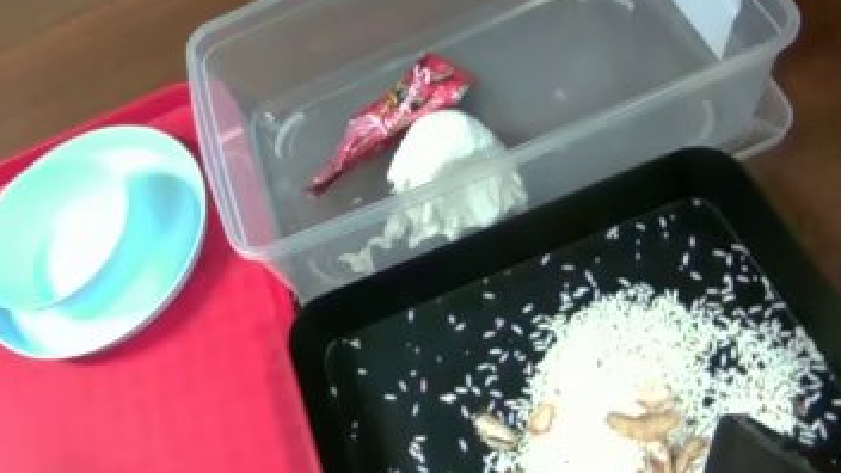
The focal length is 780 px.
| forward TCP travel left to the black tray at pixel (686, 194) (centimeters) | 33.2 |
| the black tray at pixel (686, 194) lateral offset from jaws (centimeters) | 20.4 right |
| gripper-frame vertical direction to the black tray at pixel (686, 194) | down |
